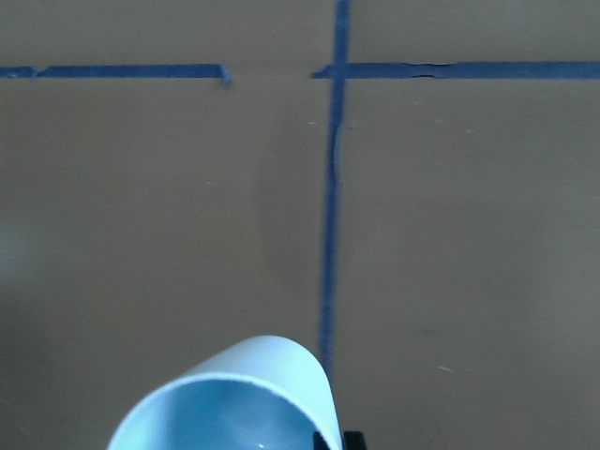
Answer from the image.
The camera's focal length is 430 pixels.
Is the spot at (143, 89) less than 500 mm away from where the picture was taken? yes
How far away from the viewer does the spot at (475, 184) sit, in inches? roughly 10.8 in
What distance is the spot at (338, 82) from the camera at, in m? roughly 0.293 m
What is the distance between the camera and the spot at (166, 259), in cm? roughly 35.2 cm
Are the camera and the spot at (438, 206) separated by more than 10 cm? yes
